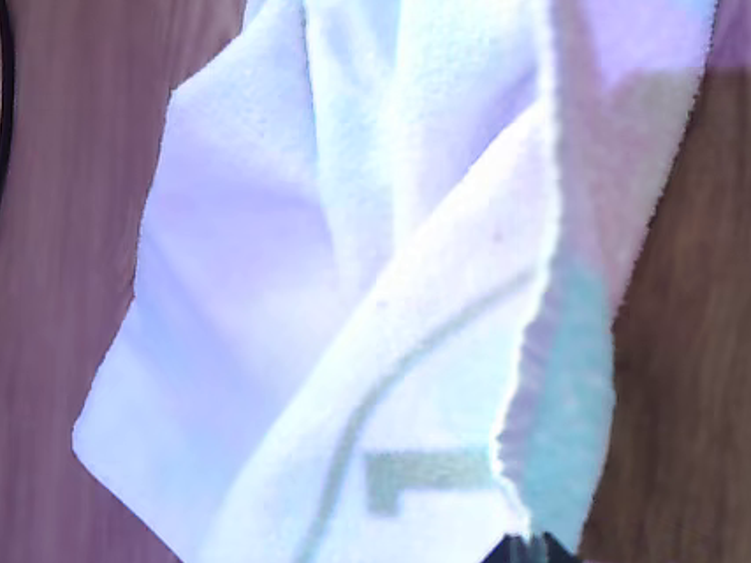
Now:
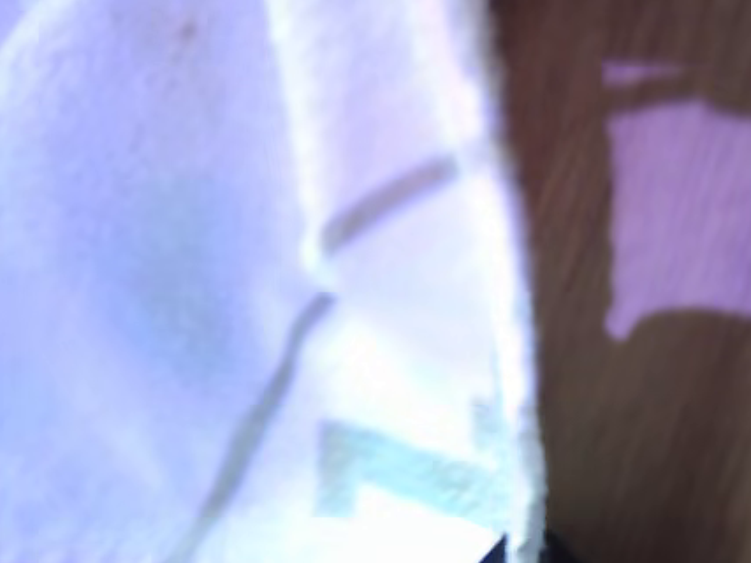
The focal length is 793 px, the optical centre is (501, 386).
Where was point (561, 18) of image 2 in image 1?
[702, 214]
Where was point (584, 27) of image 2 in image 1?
[718, 217]
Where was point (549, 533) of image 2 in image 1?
on the gripper
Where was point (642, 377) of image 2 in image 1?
out of view
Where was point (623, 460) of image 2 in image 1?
out of view
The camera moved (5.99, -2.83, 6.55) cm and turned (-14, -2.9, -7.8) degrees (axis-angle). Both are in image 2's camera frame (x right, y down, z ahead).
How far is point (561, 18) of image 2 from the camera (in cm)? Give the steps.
Same point in image 1: (702, 214)
Lens distortion: small
Without the rotation = (702, 214) rotated by (14, 2.9, 7.8) degrees = (803, 27)
Disparity in x = 803 - 561 = 242 px
Pixels from centre = 803 - 501 = 302 px
Depth = (focal length · move right - pixels from centre · move ahead) / disparity = (793 · 5.99 - 302 · 6.55) / 242 = (4750.07 - 1978.1) / 242 = 2771.97 / 242 = 11.5 cm
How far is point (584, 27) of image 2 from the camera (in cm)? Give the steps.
Same point in image 1: (718, 217)
Lens distortion: small
Without the rotation = (718, 217) rotated by (14, 2.9, 7.8) degrees = (819, 33)
Disparity in x = 819 - 584 = 235 px
Pixels from centre = 819 - 501 = 318 px
Depth = (focal length · move right - pixels from centre · move ahead) / disparity = (793 · 5.99 - 318 · 6.55) / 235 = (4750.07 - 2082.9) / 235 = 2667.17 / 235 = 11.3 cm
